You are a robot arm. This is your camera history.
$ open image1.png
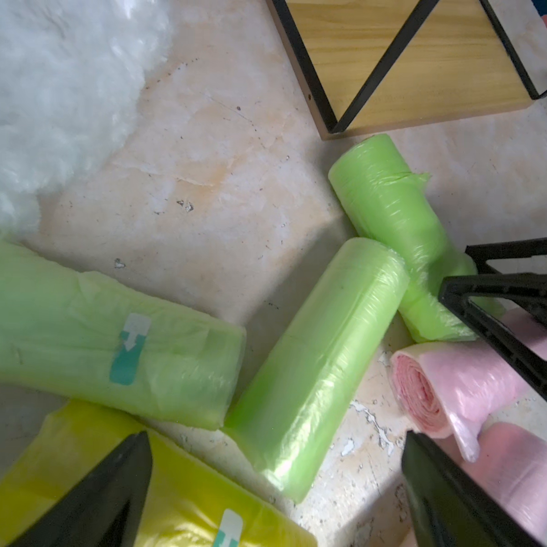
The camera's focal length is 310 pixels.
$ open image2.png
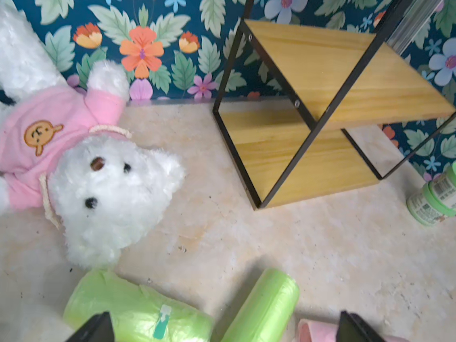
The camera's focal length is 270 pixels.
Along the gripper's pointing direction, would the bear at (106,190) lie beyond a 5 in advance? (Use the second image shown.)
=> Yes.
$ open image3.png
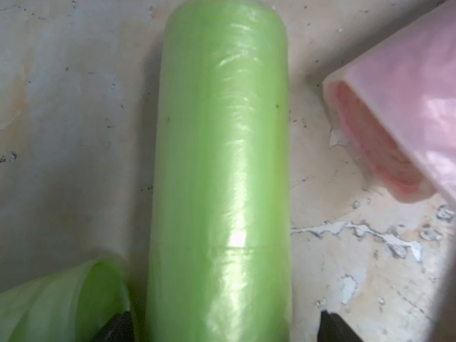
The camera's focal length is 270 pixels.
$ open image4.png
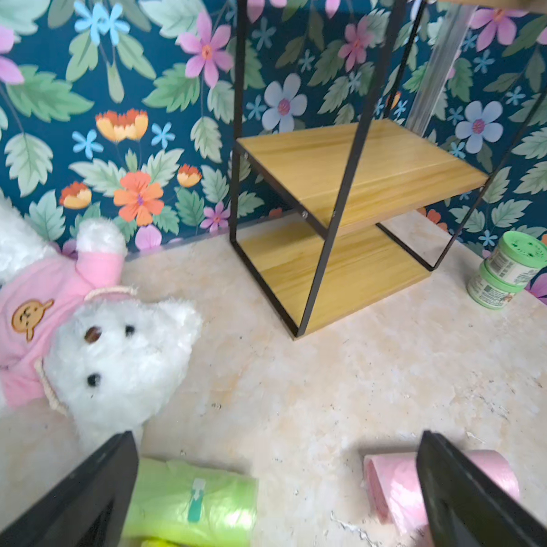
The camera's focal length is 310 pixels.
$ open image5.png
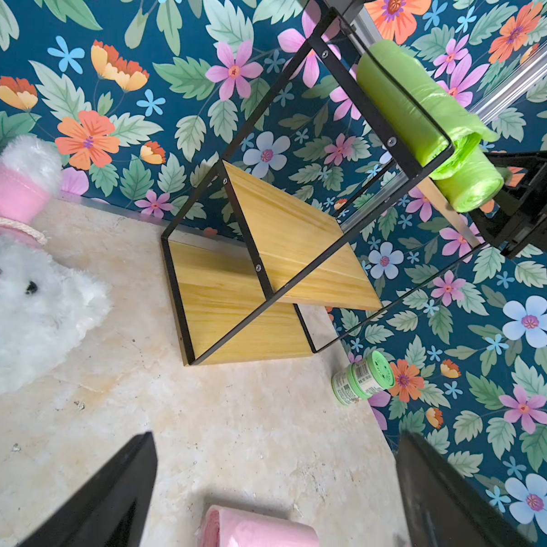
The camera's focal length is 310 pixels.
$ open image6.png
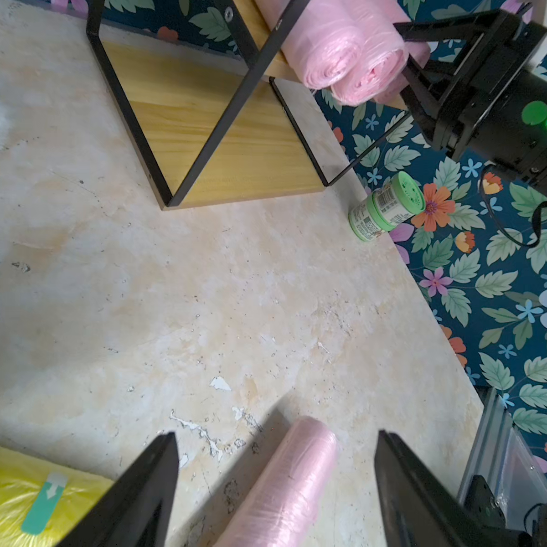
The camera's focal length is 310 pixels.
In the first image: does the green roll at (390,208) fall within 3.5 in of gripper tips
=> No.
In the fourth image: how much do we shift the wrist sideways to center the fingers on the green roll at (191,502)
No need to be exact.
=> 3 in to the left.
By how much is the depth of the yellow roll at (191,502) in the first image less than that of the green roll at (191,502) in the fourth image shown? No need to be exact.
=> 5 in.
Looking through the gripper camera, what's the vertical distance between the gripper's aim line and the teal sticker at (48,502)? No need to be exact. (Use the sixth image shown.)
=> 3 in down.
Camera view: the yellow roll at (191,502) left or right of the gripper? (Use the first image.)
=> Left.
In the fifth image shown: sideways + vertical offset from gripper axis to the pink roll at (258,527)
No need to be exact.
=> 1 in to the left, 11 in down.
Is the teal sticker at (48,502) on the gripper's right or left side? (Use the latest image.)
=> Left.
